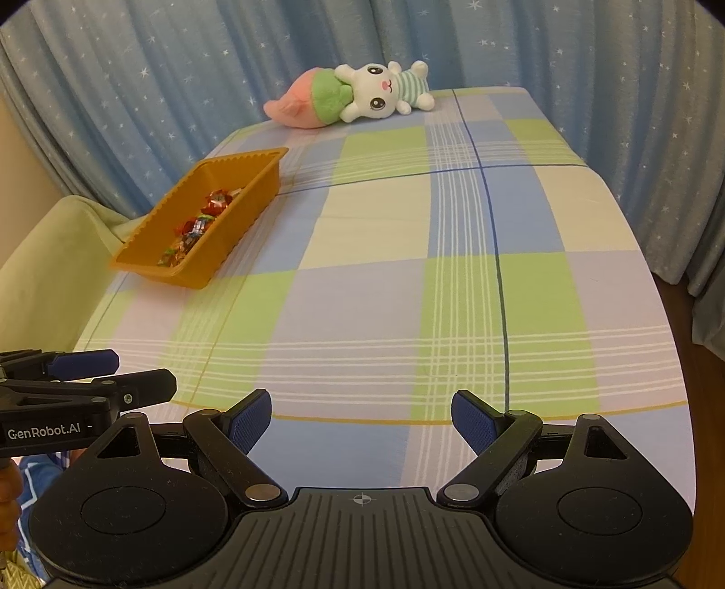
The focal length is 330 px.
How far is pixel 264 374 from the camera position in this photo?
1.004 feet

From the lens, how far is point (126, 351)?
1.259 feet

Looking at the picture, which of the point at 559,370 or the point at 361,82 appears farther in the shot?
the point at 361,82

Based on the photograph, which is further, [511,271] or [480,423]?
[511,271]

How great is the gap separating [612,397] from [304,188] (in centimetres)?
48.2

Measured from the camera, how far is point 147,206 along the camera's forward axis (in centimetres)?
119.5

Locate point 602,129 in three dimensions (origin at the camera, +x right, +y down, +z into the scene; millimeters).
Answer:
(675, -517, 666)

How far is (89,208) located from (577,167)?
1.624 metres

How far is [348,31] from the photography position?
584 millimetres

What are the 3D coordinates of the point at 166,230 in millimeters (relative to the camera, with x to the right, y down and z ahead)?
(-331, -141, 498)

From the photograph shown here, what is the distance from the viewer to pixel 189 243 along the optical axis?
0.457 m

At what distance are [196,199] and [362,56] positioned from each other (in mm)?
517

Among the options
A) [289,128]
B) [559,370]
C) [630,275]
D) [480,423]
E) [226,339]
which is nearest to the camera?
[480,423]

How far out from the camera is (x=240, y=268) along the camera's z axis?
16.36 inches

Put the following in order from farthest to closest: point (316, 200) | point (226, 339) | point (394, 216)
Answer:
point (316, 200) > point (394, 216) > point (226, 339)

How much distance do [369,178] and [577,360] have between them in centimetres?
36.7

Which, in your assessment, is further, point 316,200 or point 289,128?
point 289,128

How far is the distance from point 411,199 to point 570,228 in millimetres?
200

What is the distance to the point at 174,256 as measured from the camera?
0.453 m

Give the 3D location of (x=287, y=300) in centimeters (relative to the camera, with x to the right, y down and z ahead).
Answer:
(-7.9, -1.4, 35.7)

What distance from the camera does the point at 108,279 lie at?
1162 mm

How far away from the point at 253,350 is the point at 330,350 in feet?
0.277

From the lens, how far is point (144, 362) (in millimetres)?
360
